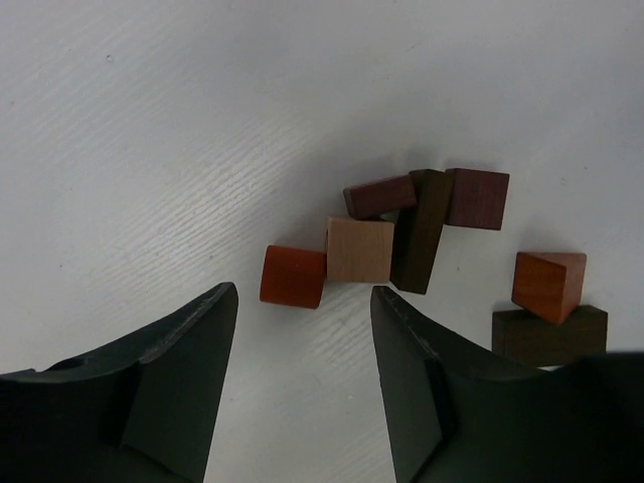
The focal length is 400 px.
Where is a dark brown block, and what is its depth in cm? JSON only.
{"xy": [535, 342], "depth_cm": 21.3}
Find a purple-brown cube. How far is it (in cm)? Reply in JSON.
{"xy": [372, 200], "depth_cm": 18.1}
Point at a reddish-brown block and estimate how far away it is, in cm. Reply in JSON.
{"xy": [294, 274], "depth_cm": 18.7}
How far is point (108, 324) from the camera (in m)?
0.212
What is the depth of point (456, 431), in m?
0.062
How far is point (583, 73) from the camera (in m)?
0.205
